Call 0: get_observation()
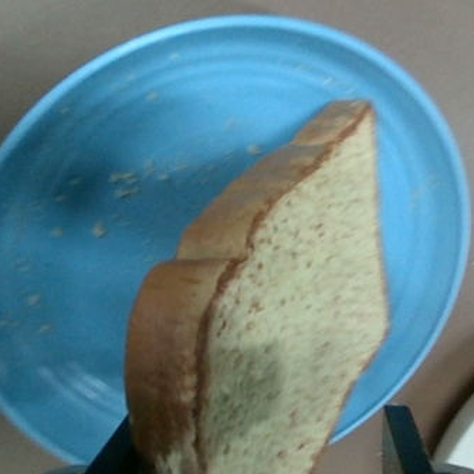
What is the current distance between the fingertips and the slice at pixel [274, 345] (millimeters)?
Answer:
28 millimetres.
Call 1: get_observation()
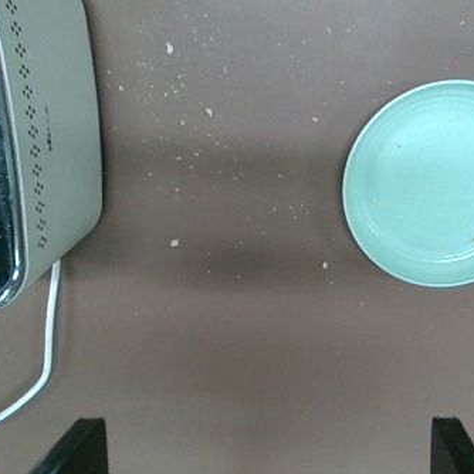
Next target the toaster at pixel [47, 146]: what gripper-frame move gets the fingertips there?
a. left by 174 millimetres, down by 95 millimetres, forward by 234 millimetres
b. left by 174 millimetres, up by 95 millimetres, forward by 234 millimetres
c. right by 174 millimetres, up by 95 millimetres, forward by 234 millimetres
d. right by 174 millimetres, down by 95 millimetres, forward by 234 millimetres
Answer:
b.
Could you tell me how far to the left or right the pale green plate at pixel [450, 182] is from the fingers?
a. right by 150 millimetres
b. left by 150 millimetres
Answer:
a.
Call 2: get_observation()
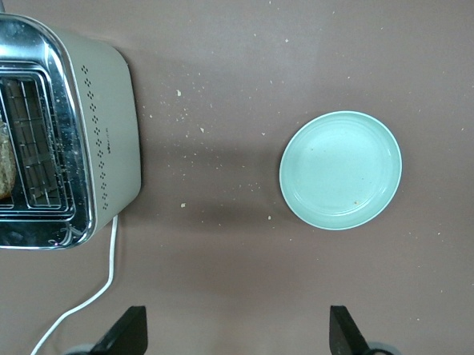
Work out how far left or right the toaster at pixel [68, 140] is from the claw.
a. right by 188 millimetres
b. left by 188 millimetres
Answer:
b.
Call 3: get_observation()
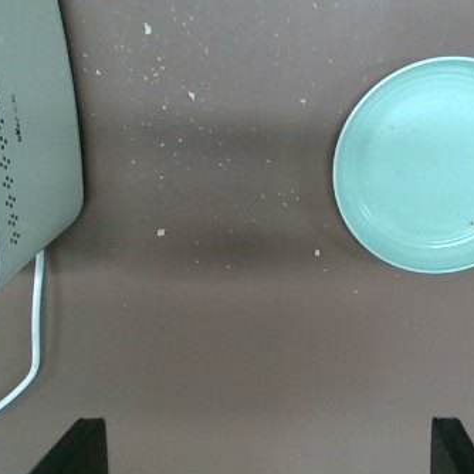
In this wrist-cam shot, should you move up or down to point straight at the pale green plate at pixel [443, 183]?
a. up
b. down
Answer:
a.
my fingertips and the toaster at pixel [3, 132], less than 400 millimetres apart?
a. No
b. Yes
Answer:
b.
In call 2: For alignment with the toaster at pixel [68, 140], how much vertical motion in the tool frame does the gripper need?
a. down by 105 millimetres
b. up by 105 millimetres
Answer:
b.
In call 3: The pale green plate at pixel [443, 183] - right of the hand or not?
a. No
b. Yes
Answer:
b.
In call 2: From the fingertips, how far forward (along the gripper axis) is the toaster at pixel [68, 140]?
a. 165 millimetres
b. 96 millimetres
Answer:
a.
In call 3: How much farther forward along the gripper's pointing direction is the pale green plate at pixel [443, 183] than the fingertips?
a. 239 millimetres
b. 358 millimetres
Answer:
b.
